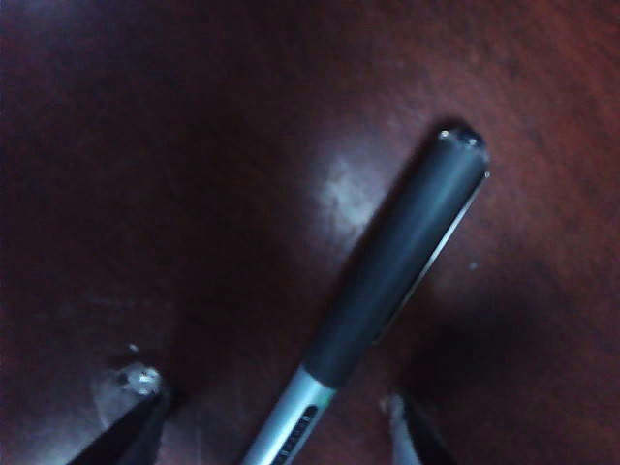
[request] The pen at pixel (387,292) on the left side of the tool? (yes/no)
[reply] No
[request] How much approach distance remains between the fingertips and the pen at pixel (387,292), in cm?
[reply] 1.1 cm
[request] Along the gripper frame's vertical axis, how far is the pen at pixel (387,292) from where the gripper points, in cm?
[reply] Up: 2.3 cm
